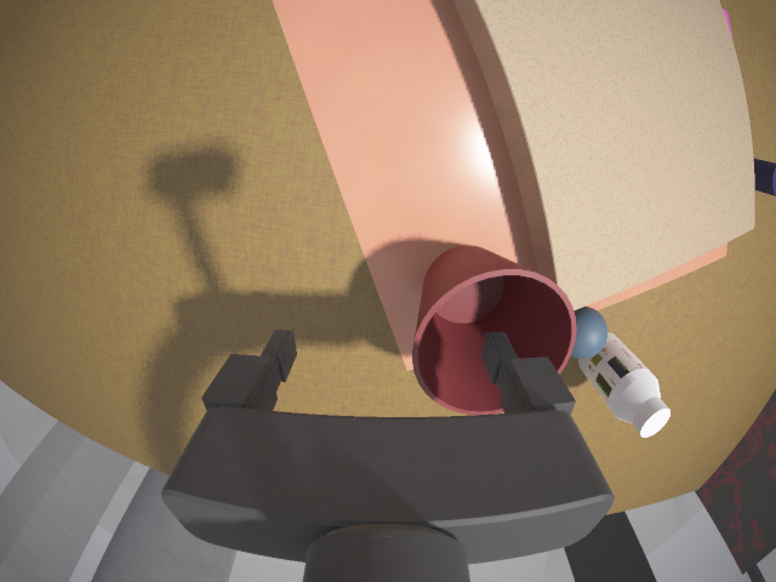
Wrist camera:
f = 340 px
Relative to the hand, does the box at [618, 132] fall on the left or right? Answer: right
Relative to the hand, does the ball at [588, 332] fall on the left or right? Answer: right
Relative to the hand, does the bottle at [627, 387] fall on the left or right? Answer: right
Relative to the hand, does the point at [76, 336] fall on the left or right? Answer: left
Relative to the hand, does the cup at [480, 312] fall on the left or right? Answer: right
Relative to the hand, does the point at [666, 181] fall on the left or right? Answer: right
